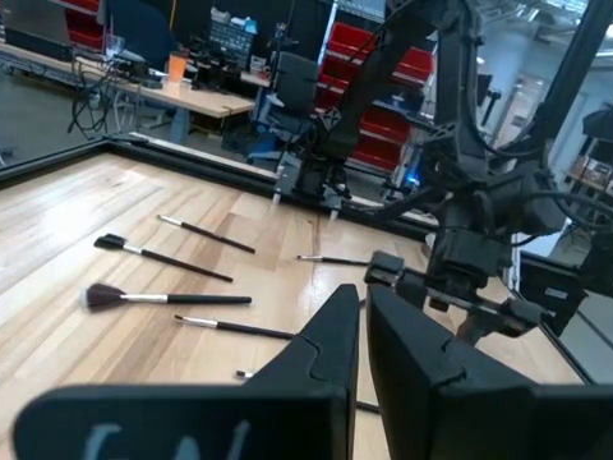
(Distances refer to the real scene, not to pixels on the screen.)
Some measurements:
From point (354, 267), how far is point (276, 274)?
About 13.3 cm apart.

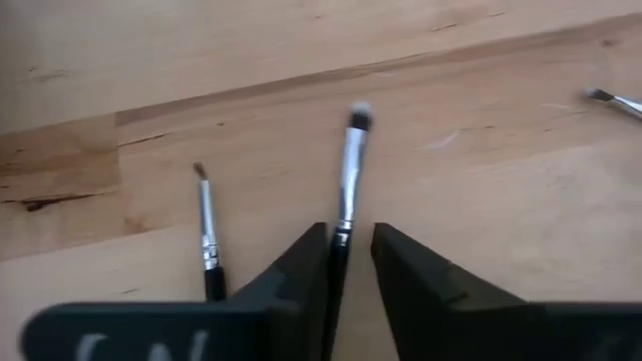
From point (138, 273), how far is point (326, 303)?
About 6.3 cm apart.

